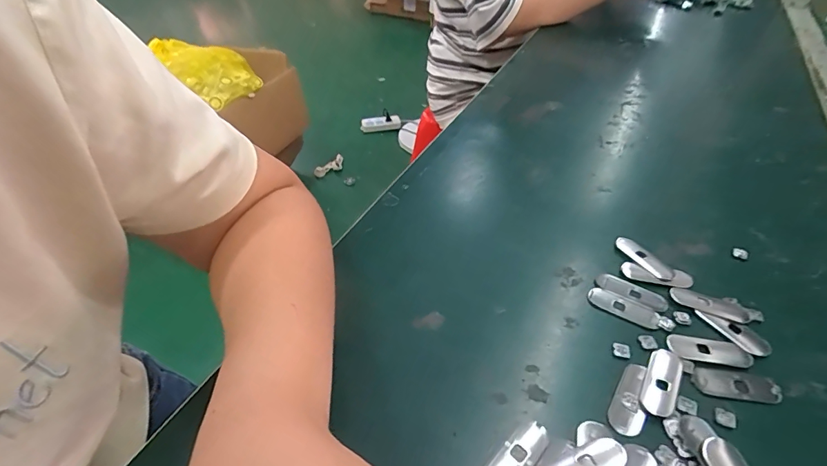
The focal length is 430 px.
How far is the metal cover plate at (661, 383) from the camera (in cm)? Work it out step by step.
Edge pixels: (668, 350), (654, 415)
Physical size ≈ 4.1 cm
Size in pixels = √((668 - 654)² + (415 - 350)²) = 66 px
Distance from the camera = focal length × physical size / size in pixels = 430 × 4.1 / 66 = 26.7 cm
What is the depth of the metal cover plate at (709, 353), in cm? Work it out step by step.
Edge pixels: (666, 344), (753, 357)
Physical size ≈ 5.8 cm
Size in pixels = √((753 - 666)² + (357 - 344)²) = 88 px
Distance from the camera = focal length × physical size / size in pixels = 430 × 5.8 / 88 = 28.3 cm
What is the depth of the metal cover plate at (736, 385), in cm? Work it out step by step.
Edge pixels: (691, 380), (781, 390)
Physical size ≈ 5.7 cm
Size in pixels = √((781 - 691)² + (390 - 380)²) = 91 px
Distance from the camera = focal length × physical size / size in pixels = 430 × 5.7 / 91 = 26.9 cm
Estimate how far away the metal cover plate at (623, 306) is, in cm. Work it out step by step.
Edge pixels: (587, 293), (660, 323)
Physical size ≈ 5.7 cm
Size in pixels = √((660 - 587)² + (323 - 293)²) = 79 px
Distance from the camera = focal length × physical size / size in pixels = 430 × 5.7 / 79 = 31.0 cm
